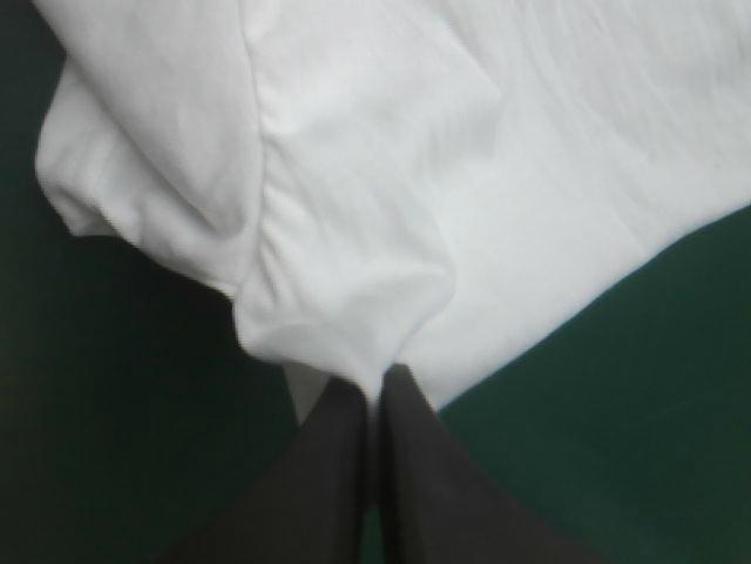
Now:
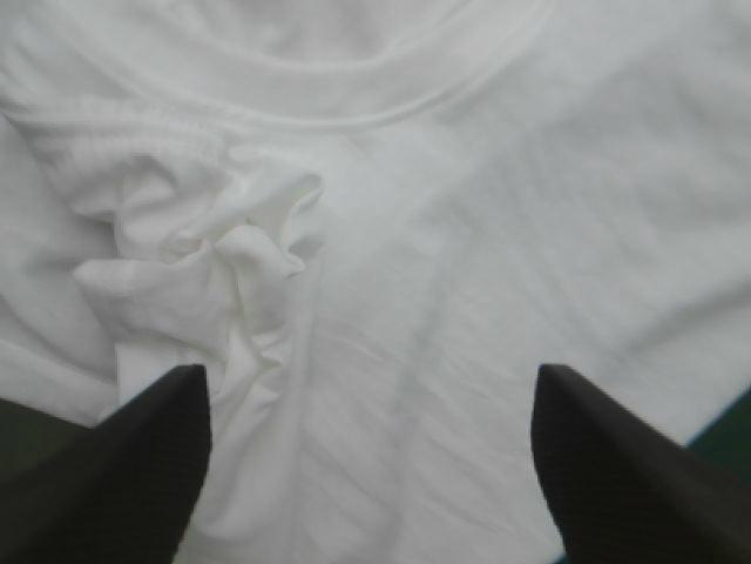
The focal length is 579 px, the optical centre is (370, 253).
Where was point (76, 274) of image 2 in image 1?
out of view
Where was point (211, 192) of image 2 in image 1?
out of view
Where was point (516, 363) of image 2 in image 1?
[645, 53]
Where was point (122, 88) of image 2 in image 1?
out of view
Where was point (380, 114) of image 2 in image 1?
out of view
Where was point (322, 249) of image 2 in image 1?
out of view
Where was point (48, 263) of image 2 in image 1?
out of view
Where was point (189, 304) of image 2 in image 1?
out of view
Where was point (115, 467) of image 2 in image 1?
on the gripper
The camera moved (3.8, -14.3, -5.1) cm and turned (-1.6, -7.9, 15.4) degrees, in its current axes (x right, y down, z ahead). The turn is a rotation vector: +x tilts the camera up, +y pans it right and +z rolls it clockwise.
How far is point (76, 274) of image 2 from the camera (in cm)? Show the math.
Same point in image 1: out of view, so can't triangulate
Estimated depth ≈ 17.7 cm
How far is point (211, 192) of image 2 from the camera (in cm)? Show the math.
Same point in image 1: out of view, so can't triangulate
Estimated depth ≈ 17.7 cm
